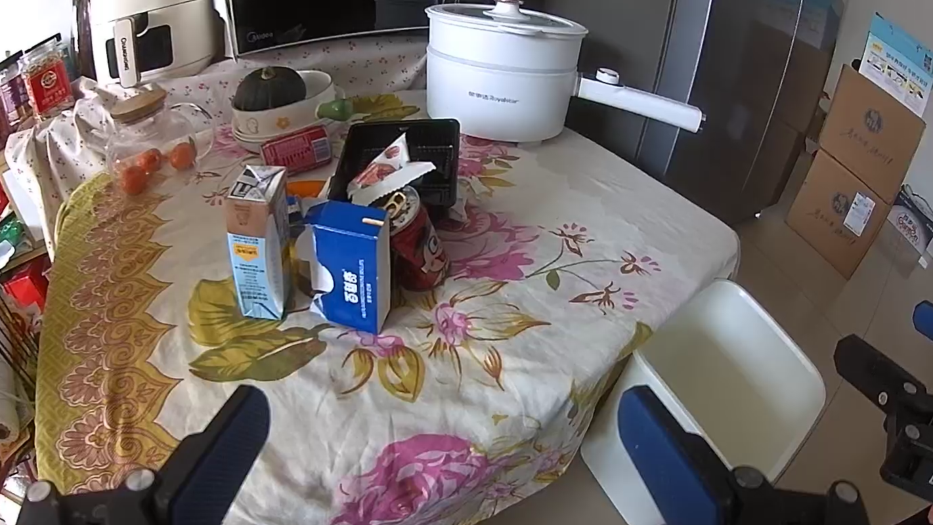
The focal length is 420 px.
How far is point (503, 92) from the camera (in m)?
0.50
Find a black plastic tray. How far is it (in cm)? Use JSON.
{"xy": [437, 149], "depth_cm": 38.2}
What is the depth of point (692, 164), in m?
0.64
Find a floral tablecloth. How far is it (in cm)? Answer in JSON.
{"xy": [461, 389], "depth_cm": 28.7}
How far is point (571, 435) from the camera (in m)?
0.35
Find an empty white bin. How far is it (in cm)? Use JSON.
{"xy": [725, 395], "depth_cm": 48.1}
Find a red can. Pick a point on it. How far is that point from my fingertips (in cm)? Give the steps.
Where the fingertips would meet: pixel (441, 381), depth ~ 13.1 cm
Red can: pixel (418, 240), depth ~ 30.6 cm
Ahead = object depth - fingertip depth = 30.6 - 13.1 = 17.5 cm
Right of the fingertips ~ -1.7 cm
Down from the fingertips ~ -5.9 cm
Straight-line distance = sqrt(ahead**2 + right**2 + down**2) = sqrt(17.5**2 + (-1.7)**2 + (-5.9)**2) = 18.5 cm
